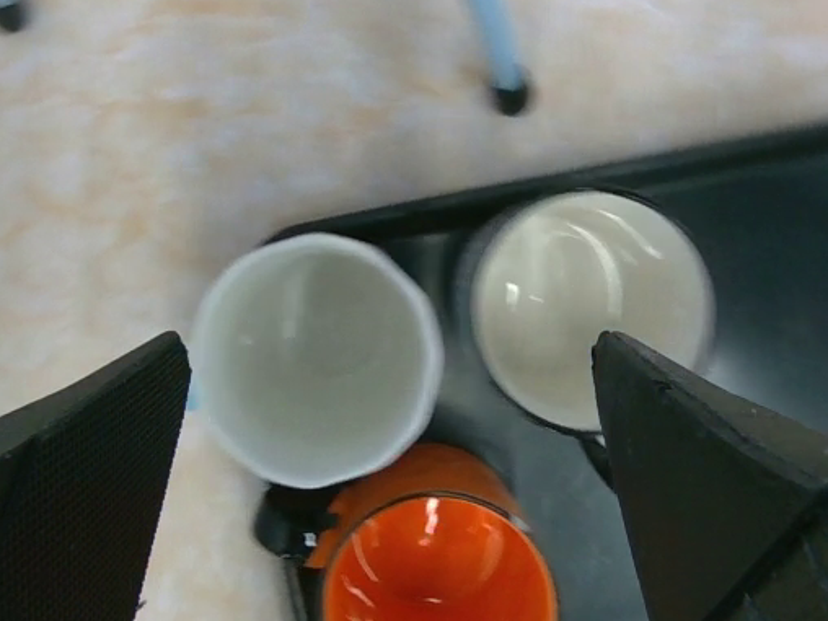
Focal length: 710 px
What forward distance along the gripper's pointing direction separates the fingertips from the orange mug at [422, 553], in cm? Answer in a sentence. The gripper's remaining advance to be level with the orange mug at [422, 553] is 2.8 cm.
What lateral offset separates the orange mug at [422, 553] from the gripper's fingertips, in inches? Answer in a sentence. The lateral move that lines the hand up with the orange mug at [422, 553] is 0.6 in right.
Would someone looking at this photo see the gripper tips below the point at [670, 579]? No.
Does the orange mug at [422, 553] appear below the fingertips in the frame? Yes.
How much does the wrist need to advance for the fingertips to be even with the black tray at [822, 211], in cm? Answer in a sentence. The along-axis distance from the fingertips to the black tray at [822, 211] works out to 15.7 cm.
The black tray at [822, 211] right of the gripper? yes
